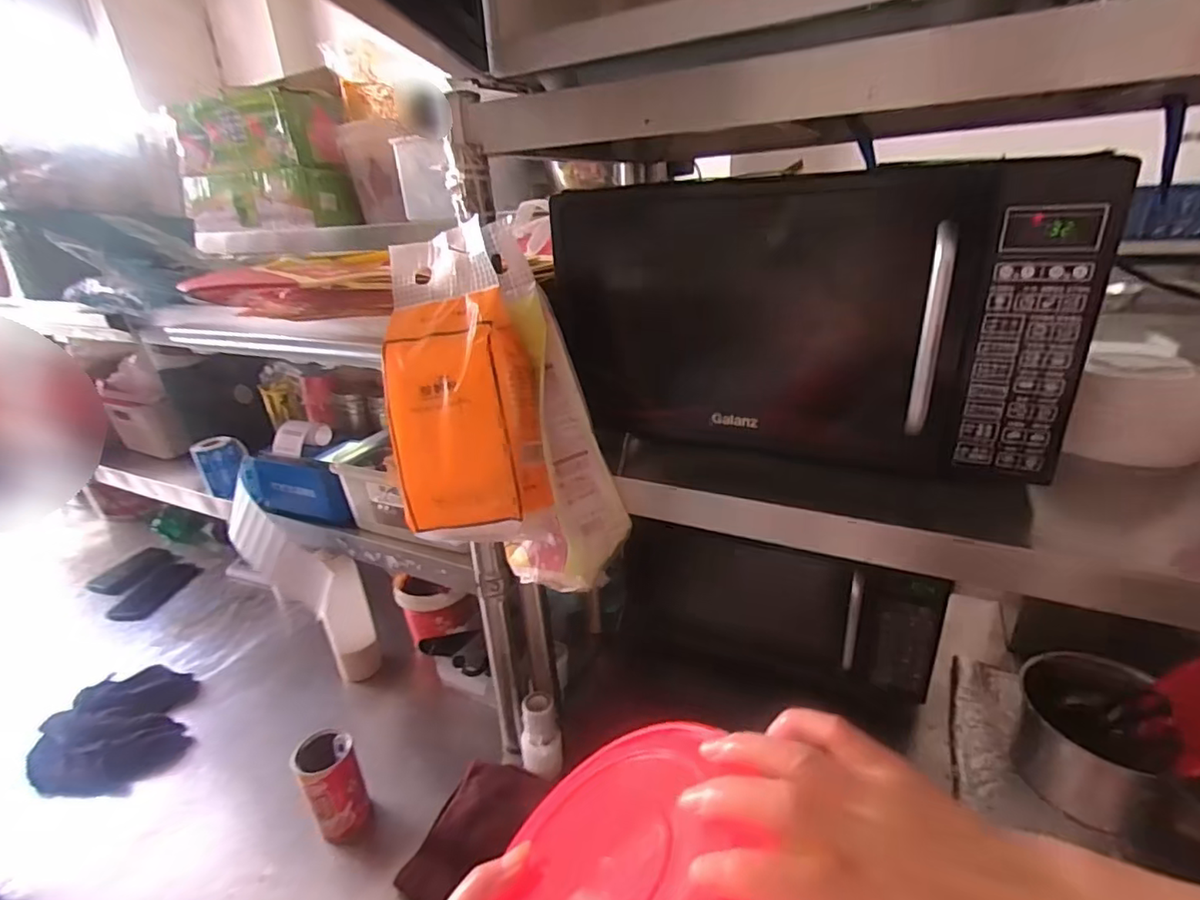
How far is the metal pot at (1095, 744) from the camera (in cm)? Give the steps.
Edge pixels: (1096, 656), (1096, 830)
Actual size ≈ 20.8 cm
Size in pixels = 830 − 656 = 174 px
Focal length ≈ 580 px
Depth = focal length × actual size ÷ size in pixels = 580 × 20.8 ÷ 174 = 69.3 cm
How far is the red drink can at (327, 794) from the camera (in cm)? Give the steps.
Edge pixels: (315, 733), (351, 840)
Actual size ≈ 13.7 cm
Size in pixels = √((351 − 315)² + (840 − 733)²) = 113 px
Depth = focal length × actual size ÷ size in pixels = 580 × 13.7 ÷ 113 = 70.3 cm
